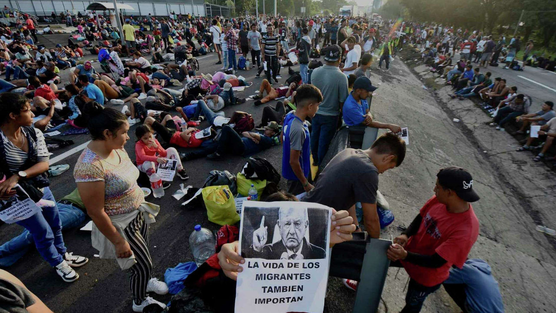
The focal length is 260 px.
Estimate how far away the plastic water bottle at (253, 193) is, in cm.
440.6
